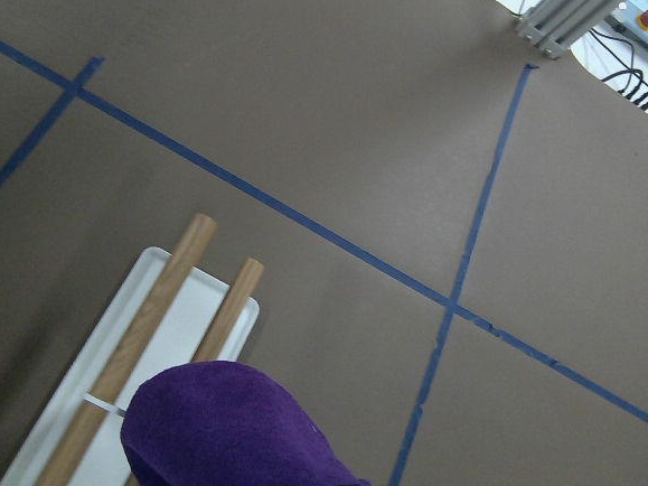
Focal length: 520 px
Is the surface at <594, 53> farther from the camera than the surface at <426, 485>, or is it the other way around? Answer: surface at <594, 53>
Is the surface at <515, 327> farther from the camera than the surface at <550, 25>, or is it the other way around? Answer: surface at <550, 25>
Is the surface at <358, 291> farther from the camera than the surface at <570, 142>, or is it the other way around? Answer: surface at <570, 142>
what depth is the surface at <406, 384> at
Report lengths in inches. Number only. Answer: 19
